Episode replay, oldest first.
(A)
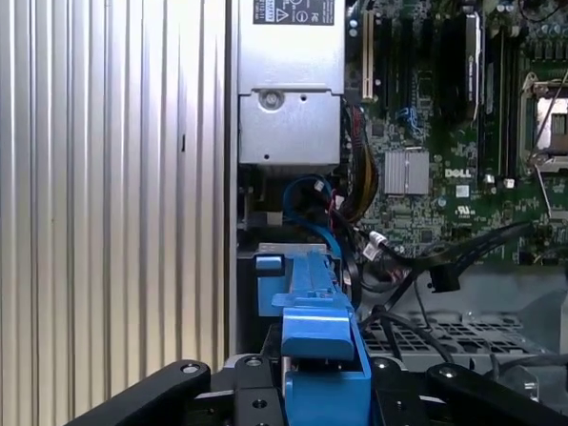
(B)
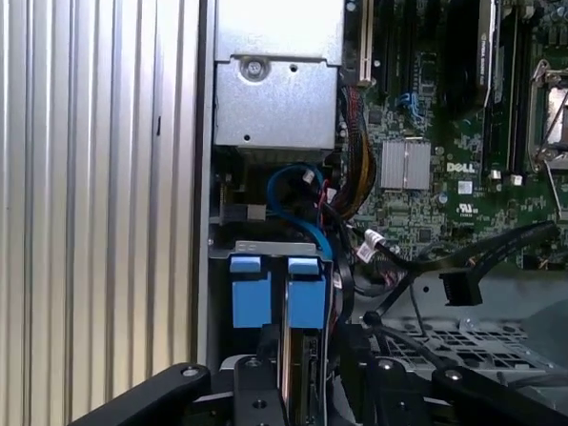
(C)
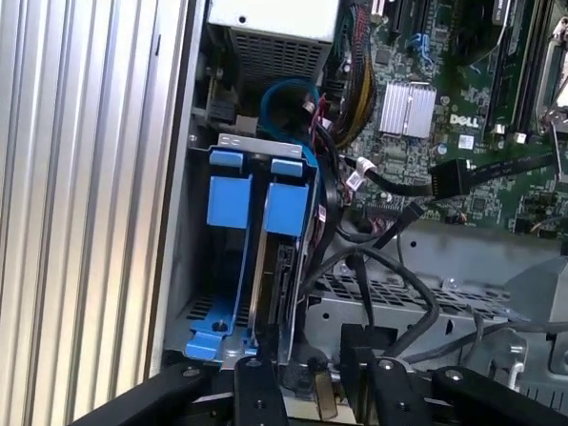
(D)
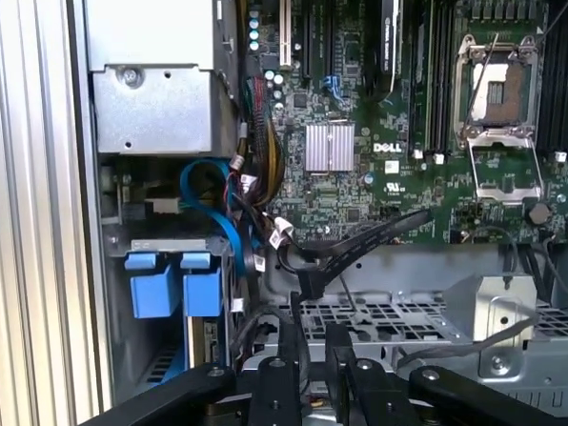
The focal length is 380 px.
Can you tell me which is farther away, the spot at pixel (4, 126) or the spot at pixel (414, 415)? the spot at pixel (4, 126)
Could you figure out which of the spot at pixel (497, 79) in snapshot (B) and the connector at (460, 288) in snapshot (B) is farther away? the spot at pixel (497, 79) in snapshot (B)
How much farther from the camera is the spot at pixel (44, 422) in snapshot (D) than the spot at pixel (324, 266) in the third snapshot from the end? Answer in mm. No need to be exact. 181 mm
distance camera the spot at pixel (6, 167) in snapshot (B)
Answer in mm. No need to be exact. roughly 351 mm
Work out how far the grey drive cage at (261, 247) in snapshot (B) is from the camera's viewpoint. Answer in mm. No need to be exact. roughly 206 mm
